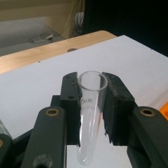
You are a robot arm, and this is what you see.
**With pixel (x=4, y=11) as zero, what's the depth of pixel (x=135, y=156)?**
-1.31 m.

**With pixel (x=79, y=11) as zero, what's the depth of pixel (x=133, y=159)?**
-1.79 m.

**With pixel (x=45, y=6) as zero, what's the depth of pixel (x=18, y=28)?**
0.48 m.

